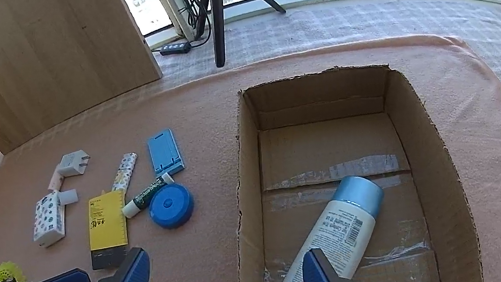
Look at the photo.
Along the camera's viewing axis, the blue round tape measure at (173, 202) is 0.28 m out.
In reality, the blue round tape measure at (173, 202) is 0.05 m wide.
The camera sees the yellow card at (108, 222) at a depth of 0.30 m.
